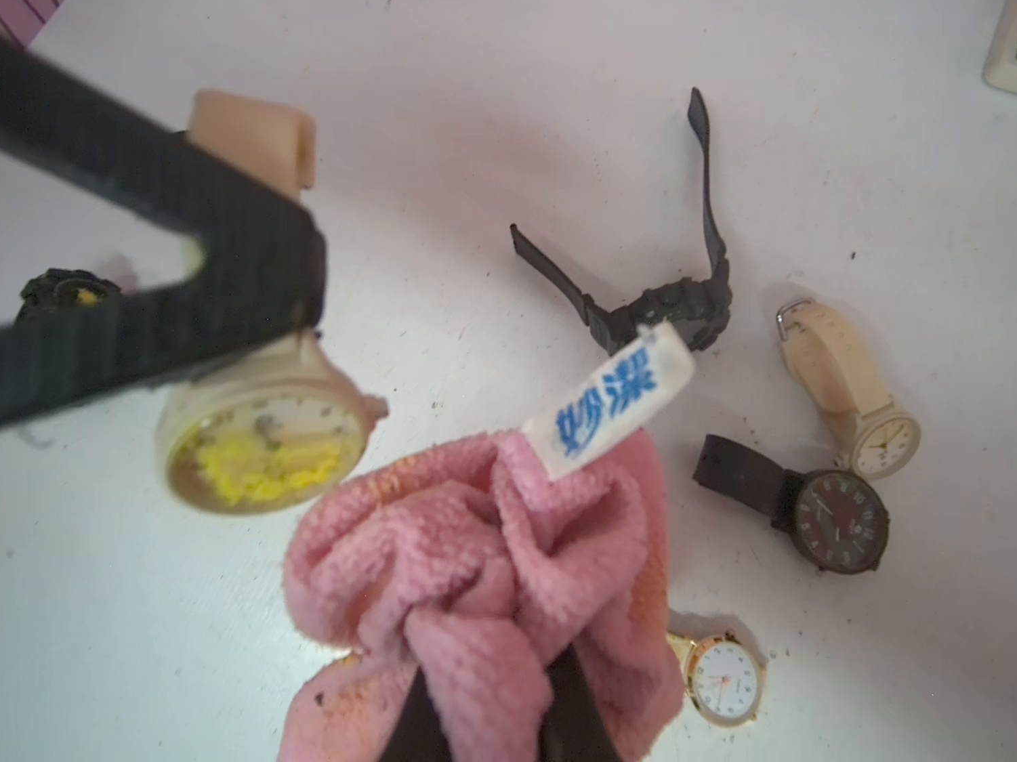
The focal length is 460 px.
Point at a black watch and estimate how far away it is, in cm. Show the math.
Pixel: (822, 506)
Endpoints: (699, 483), (888, 535)
Apparent size = √((888 - 699)² + (535 - 483)²) = 196 px
Real size ≈ 8.2 cm
Depth = focal length × real size / apparent size = 460 × 8.2 / 196 = 19.2 cm
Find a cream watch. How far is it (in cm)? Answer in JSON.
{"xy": [826, 353], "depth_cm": 19.5}
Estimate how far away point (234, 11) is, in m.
0.36
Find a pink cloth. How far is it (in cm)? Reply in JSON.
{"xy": [461, 565], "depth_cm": 7.3}
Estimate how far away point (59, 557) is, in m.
0.26
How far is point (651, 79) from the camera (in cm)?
28.1
